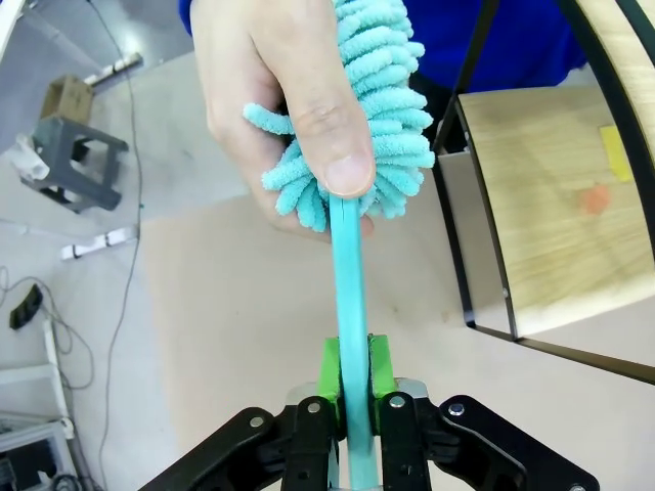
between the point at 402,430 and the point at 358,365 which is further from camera point at 358,365
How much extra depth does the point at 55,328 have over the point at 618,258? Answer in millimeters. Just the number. 1209
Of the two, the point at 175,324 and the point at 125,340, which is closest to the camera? point at 175,324
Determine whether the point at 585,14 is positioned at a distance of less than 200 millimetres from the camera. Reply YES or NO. YES.
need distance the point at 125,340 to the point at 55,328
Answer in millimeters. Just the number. 482
